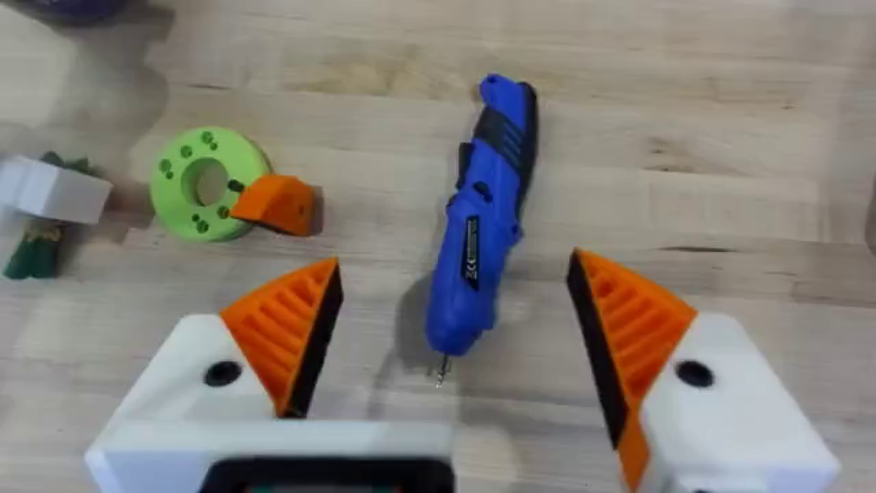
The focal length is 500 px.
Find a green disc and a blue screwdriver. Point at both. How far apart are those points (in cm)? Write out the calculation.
Green disc: at (208, 145), depth ≈ 38.5 cm
Blue screwdriver: at (497, 158), depth ≈ 35.4 cm
Gap in the image plane ≈ 21.9 cm
Depth gap = 38.5 - 35.4 = 3.1 cm
Total distance = √(gap in the image plane² + depth gap²) = √(21.9² + 3.1²) = 22.1 cm
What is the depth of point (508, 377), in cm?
37.3
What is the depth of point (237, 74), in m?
0.412
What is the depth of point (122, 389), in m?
0.388
